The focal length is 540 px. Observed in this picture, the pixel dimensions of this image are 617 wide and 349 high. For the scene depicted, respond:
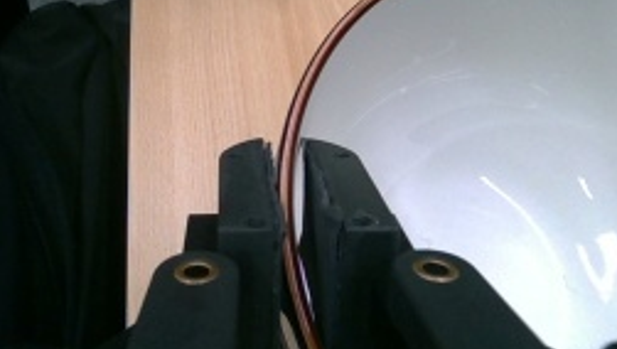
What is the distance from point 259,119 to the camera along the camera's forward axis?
25.2 cm

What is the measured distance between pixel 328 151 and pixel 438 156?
0.265ft

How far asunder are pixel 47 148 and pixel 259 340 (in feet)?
0.781

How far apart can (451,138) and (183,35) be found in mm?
169

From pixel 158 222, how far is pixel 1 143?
96mm

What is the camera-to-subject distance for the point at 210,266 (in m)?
0.070

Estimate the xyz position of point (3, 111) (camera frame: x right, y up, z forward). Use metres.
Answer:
(-0.166, 0.034, 0.272)

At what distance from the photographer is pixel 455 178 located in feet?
0.573

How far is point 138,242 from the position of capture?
0.225m

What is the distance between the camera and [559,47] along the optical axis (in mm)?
166

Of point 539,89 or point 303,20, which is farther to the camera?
point 303,20

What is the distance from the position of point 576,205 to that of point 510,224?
0.067 ft

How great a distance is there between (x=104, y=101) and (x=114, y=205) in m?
0.075

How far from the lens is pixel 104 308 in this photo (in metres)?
0.240

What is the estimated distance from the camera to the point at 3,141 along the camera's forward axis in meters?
0.252

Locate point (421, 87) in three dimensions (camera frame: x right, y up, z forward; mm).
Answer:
(33, 26, 162)

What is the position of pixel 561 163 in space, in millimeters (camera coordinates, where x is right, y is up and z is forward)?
(77, 4, 175)

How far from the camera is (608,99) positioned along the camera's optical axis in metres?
0.169

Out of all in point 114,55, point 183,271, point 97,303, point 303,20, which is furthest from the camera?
point 114,55

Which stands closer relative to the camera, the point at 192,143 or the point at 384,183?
the point at 384,183

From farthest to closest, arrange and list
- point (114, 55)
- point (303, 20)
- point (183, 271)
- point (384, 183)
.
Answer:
point (114, 55), point (303, 20), point (384, 183), point (183, 271)

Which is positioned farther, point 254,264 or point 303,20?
point 303,20

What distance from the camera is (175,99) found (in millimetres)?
260
